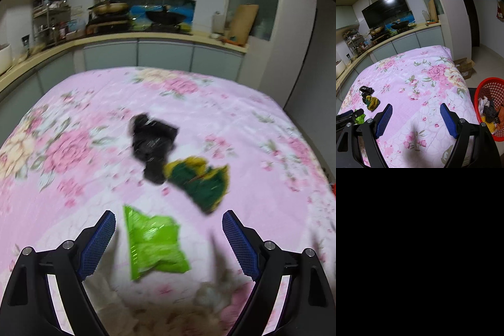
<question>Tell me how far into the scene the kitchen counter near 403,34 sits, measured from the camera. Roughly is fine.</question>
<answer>93cm</answer>
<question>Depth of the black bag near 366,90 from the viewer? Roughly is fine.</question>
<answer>26cm</answer>
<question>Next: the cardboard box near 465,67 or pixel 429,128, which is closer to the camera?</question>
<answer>Pixel 429,128</answer>
